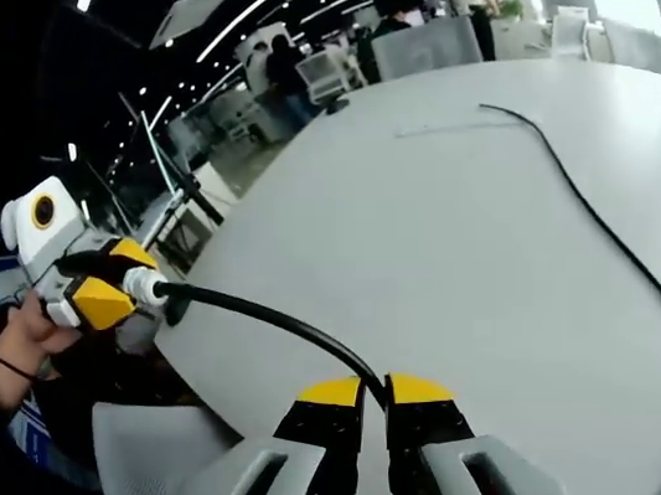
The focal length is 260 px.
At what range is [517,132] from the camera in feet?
1.092

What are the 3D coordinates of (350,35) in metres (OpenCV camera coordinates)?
(0.150, -2.818, 2.652)

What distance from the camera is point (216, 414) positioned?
29.5 centimetres

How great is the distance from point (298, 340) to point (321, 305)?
0.165ft

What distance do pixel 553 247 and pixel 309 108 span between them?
3220 millimetres

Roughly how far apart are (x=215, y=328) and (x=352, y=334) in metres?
0.254

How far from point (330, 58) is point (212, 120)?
2973 millimetres

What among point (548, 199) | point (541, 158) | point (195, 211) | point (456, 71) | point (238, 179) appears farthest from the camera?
point (238, 179)

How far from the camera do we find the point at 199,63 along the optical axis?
3802 millimetres

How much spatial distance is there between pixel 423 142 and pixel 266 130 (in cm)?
414.4

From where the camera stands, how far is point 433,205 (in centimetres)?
32.3

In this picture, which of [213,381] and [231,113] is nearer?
[213,381]

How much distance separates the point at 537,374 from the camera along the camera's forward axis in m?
0.139

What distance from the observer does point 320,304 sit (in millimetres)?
310

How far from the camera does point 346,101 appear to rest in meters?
0.902

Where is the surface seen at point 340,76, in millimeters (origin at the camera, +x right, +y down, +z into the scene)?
(49, -1857, 2423)

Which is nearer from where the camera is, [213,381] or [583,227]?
[583,227]

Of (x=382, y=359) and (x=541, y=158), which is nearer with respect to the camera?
(x=382, y=359)

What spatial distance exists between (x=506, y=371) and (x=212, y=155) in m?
5.276

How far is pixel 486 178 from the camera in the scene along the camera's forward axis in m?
0.304

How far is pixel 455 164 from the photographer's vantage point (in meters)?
0.355

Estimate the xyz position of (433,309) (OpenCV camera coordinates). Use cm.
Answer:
(9.7, 5.9, 23.1)

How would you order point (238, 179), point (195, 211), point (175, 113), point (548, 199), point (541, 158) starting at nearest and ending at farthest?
point (548, 199), point (541, 158), point (195, 211), point (238, 179), point (175, 113)
